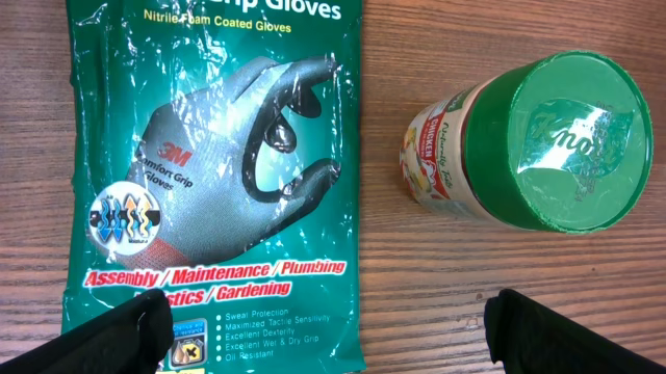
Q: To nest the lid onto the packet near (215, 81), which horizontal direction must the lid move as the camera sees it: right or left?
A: Left.
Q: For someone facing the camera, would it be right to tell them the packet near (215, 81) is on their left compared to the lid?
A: No.
